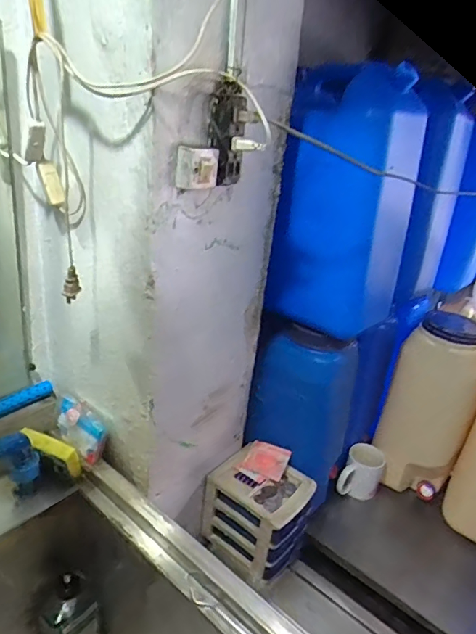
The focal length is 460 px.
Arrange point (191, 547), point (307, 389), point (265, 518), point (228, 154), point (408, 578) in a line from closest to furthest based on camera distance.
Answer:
point (228, 154) → point (191, 547) → point (265, 518) → point (307, 389) → point (408, 578)

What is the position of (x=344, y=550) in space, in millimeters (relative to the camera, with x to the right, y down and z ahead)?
(240, 528, 1029)

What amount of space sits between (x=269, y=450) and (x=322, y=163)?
55.0 centimetres

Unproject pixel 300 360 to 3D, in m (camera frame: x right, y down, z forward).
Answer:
(0.117, 0.081, 0.857)

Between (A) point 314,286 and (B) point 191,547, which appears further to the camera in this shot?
(A) point 314,286

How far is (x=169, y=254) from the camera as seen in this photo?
0.565 m

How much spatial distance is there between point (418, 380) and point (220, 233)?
27.06 inches

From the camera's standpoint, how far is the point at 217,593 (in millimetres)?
579

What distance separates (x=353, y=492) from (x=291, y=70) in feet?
2.978

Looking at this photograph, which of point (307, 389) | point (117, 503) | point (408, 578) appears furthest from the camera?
point (408, 578)

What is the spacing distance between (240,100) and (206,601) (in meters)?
0.614

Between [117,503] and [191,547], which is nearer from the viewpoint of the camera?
[191,547]

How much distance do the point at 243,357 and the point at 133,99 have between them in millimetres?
462

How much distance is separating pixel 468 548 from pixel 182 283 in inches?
35.05

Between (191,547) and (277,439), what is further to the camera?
(277,439)

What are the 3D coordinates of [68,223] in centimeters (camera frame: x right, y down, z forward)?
(-23.9, -13.2, 64.3)

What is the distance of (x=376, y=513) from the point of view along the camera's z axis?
3.507 feet

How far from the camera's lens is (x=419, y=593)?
97.5 centimetres

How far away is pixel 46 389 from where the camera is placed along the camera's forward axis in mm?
801

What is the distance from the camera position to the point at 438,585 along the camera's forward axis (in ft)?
3.204

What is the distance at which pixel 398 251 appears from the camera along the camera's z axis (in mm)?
814

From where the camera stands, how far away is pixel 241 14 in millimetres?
498

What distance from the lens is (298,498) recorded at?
0.856 m
